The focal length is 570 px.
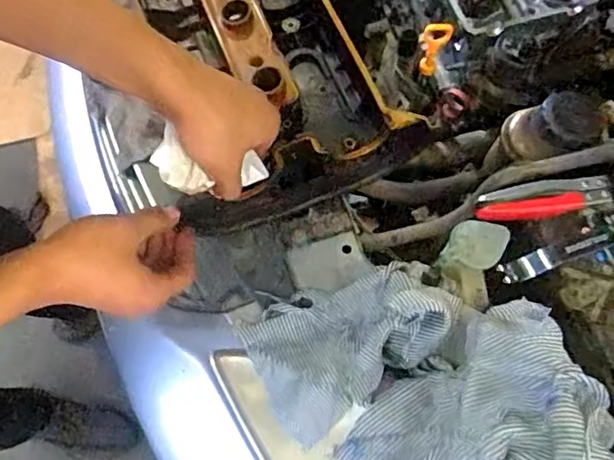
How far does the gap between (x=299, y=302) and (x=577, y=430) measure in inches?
10.23

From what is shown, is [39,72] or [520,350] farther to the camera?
[39,72]

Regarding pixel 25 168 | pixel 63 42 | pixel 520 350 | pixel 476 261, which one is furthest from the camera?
pixel 25 168

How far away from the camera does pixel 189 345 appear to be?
2.150ft

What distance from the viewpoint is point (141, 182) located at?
65.6cm

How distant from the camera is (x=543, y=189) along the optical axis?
0.596 metres

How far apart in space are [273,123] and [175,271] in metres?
0.154

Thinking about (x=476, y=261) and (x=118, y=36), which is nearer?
(x=118, y=36)

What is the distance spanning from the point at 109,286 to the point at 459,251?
337 millimetres

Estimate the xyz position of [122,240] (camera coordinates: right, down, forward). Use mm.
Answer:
(-145, 8, 442)

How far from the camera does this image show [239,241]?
58.5 centimetres

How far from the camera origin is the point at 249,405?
62.6 centimetres

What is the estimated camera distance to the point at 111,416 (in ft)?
4.051

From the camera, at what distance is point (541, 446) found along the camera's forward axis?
1.324 ft

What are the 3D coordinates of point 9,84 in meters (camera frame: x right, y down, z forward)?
(-0.831, -0.407, 1.550)

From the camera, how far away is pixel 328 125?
595mm

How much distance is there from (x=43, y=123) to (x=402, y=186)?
1223 millimetres

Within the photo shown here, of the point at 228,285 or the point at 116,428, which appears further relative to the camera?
the point at 116,428

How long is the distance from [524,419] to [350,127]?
1.026 ft

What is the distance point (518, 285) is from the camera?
590 millimetres

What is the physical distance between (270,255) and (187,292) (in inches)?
4.39

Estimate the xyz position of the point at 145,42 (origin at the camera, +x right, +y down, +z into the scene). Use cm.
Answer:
(-11.4, -13.3, 39.8)

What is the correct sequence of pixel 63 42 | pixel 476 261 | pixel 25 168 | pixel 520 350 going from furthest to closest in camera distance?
pixel 25 168, pixel 476 261, pixel 520 350, pixel 63 42
